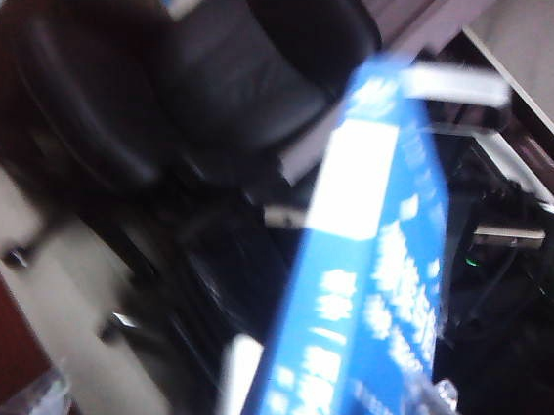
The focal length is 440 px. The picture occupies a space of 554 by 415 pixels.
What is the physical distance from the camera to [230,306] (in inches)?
45.35

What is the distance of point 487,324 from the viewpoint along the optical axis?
0.51 metres

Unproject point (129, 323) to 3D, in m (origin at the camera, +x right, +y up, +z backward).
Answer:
(-0.460, -0.363, -1.384)

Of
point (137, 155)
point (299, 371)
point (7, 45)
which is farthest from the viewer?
point (7, 45)

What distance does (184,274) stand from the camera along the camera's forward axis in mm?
1181

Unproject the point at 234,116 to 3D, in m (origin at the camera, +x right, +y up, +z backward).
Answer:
(-0.133, 0.281, -1.372)

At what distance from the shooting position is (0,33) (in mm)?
1428

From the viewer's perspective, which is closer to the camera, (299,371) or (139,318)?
(299,371)

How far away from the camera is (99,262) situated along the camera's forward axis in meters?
1.49

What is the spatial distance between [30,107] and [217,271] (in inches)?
34.91

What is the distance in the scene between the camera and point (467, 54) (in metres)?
1.54

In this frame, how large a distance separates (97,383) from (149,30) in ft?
3.58

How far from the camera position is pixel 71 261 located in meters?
1.40

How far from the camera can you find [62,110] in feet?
3.54

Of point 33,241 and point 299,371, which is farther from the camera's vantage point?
point 33,241

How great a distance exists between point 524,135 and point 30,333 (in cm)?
157.7

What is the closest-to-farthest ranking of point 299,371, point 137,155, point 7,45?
point 299,371 → point 137,155 → point 7,45

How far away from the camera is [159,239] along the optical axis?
157.2cm

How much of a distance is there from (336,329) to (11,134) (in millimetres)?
1689

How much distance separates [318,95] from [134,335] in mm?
921

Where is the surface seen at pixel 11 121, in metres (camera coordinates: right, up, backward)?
(-0.904, 0.292, -1.518)

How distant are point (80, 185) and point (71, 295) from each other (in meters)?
0.40
